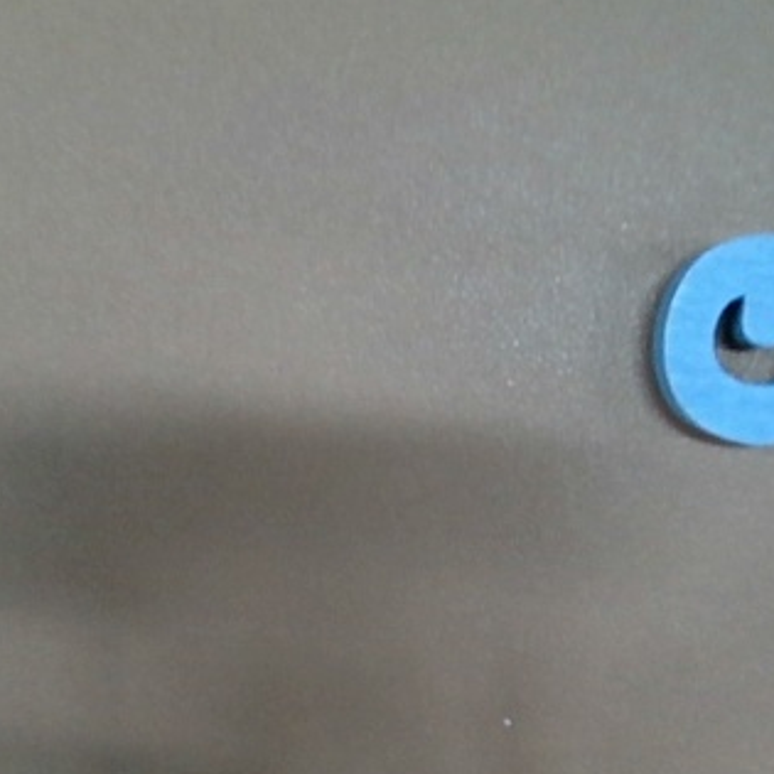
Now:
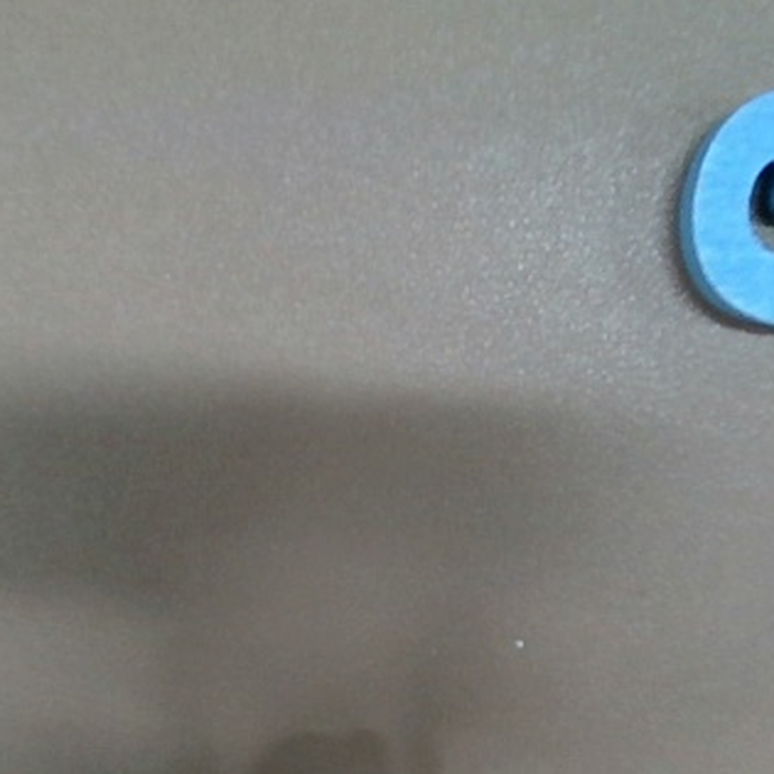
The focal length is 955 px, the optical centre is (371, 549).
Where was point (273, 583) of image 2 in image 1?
[282, 665]
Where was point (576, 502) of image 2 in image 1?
[559, 595]
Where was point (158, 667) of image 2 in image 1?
[174, 740]
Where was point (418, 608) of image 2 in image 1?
[415, 689]
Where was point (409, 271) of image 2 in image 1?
[409, 386]
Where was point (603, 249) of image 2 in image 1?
[584, 369]
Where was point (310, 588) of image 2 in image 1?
[316, 670]
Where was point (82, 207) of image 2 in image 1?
[112, 325]
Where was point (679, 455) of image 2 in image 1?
[652, 554]
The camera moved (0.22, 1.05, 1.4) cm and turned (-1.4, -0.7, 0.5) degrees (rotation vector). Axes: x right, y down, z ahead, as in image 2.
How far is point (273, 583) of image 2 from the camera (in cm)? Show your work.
Match in image 1: (282, 665)
Lens distortion: small
Without the rotation = (282, 665) rotated by (1.4, 0.7, -0.5) degrees = (295, 642)
Parallax in y = 642 − 583 = 59 px
Pixels from centre = 642 − 549 = 93 px
Depth = (focal length × move down − pixels from centre × move ahead) / parallax = (955 × 1.05 − 93 × 1.4) / 59 = (1002.75 − 130.2) / 59 = 872.55 / 59 = 14.8 cm
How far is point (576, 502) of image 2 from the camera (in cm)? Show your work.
Match in image 1: (559, 595)
Lens distortion: small
Without the rotation = (559, 595) rotated by (1.4, 0.7, -0.5) degrees = (571, 570)
Parallax in y = 570 − 502 = 68 px
Pixels from centre = 570 − 549 = 21 px
Depth = (focal length × move down − pixels from centre × move ahead) / parallax = (955 × 1.05 − 21 × 1.4) / 68 = (1002.75 − 29.4) / 68 = 973.35 / 68 = 14.3 cm
